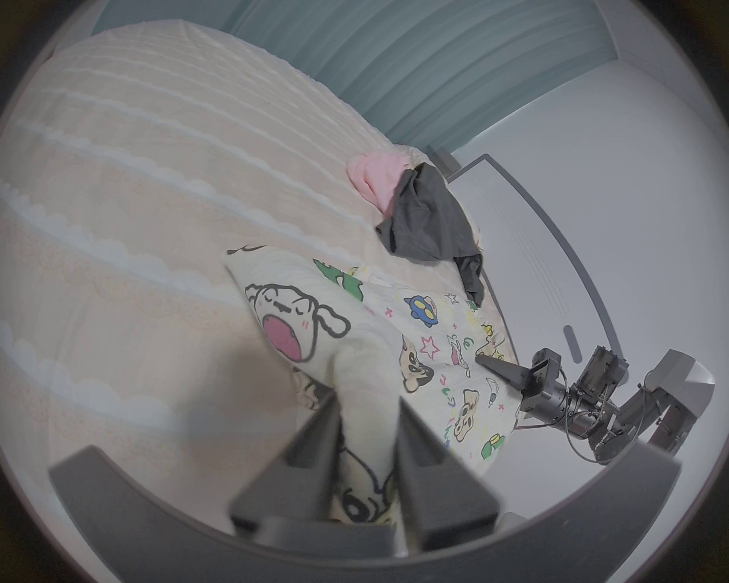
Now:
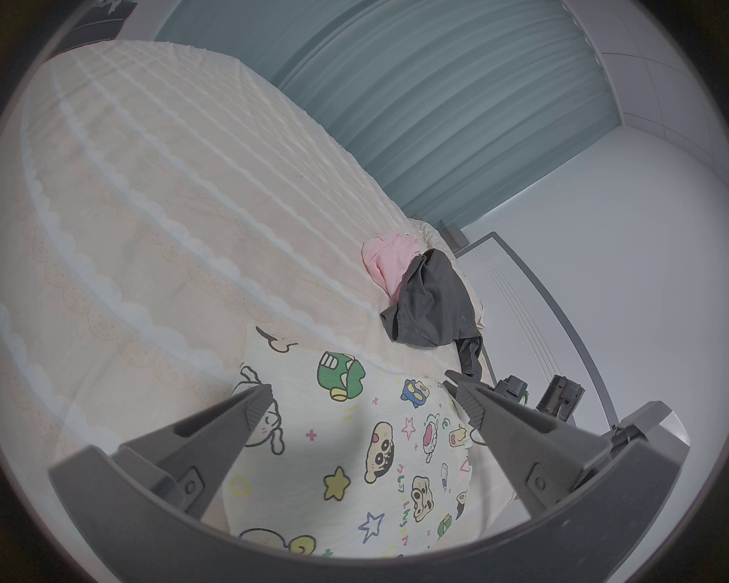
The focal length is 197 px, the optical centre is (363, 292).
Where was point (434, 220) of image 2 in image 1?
[422, 145]
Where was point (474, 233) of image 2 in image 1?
[465, 157]
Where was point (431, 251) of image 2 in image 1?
[421, 165]
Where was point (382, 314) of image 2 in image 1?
[376, 228]
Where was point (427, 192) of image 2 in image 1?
[411, 115]
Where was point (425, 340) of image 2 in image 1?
[425, 253]
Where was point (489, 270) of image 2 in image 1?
[483, 193]
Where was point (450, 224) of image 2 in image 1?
[439, 148]
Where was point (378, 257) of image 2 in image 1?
[365, 171]
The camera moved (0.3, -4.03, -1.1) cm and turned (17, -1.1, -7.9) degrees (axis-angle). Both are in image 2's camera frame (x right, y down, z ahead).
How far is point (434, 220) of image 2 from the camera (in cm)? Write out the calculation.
In image 1: (422, 145)
Lens distortion: too large to triangulate
Depth ≈ 159.9 cm
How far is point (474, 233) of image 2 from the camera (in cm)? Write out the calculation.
In image 1: (465, 157)
Lens distortion: too large to triangulate
Depth ≈ 141.9 cm
